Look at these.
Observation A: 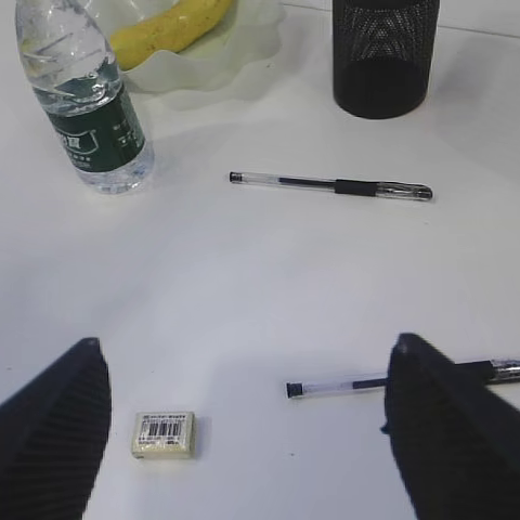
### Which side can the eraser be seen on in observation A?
left

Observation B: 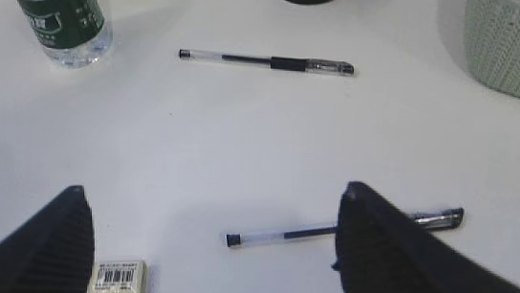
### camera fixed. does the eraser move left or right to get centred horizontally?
right

